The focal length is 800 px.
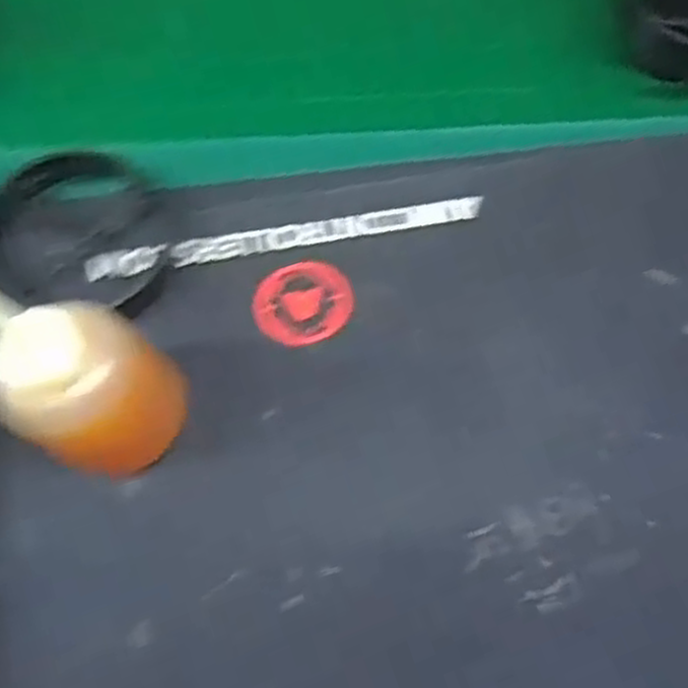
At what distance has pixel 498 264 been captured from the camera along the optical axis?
0.47 m

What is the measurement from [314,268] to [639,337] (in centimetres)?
20.0

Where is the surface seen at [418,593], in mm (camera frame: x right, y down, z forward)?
(42, 136, 440)

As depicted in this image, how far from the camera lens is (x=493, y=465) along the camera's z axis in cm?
44.9

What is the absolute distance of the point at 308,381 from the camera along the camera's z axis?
1.482 feet

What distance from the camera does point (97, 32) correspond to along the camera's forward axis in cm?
75.3

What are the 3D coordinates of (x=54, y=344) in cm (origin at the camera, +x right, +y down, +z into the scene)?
(-11.3, 0.0, 33.2)

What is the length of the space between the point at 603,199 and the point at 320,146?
0.17 metres

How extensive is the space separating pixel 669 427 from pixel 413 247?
0.19m

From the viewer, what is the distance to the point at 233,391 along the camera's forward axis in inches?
17.36

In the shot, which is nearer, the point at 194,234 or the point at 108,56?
the point at 194,234

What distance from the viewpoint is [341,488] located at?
1.467ft

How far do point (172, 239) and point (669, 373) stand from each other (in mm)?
302

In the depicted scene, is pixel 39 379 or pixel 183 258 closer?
pixel 39 379

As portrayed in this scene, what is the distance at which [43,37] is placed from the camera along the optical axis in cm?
72.6

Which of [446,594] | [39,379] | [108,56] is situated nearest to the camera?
[39,379]

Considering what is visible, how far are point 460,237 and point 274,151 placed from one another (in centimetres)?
12.1

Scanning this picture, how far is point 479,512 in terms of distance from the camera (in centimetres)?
44.7

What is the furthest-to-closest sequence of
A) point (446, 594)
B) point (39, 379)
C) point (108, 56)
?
point (108, 56)
point (446, 594)
point (39, 379)

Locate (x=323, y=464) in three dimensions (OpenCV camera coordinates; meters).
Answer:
(-0.010, 0.066, 0.448)

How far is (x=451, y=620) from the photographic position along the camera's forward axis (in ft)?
1.43

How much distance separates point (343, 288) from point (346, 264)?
1.7 cm

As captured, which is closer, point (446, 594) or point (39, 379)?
point (39, 379)
